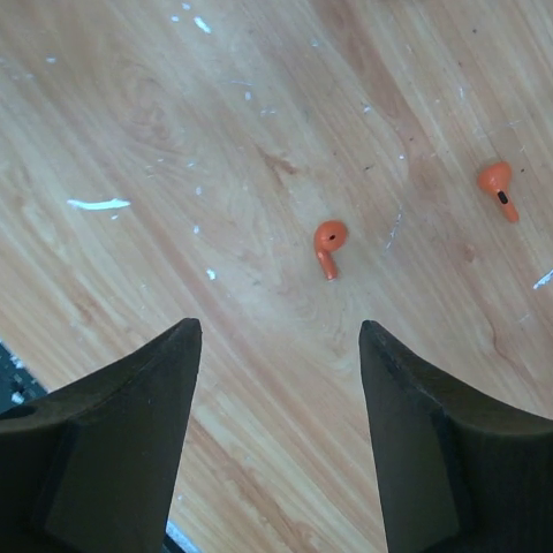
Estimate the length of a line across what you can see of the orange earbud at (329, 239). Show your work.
True span ~ 2.6 cm
Endpoints: (322, 267), (334, 220)
Span in the image = sqrt((334 - 322)**2 + (267 - 220)**2) = 49 px
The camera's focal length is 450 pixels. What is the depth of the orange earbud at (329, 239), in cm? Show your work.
Distance from the camera = focal length * true span / span in the image = 450 * 2.6 / 49 = 23.9 cm
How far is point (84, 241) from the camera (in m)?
0.25
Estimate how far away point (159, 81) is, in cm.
22.1
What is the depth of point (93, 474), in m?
0.07
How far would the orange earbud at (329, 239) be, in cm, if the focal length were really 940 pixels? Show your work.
Distance from the camera = focal length * true span / span in the image = 940 * 2.6 / 49 = 49.9 cm
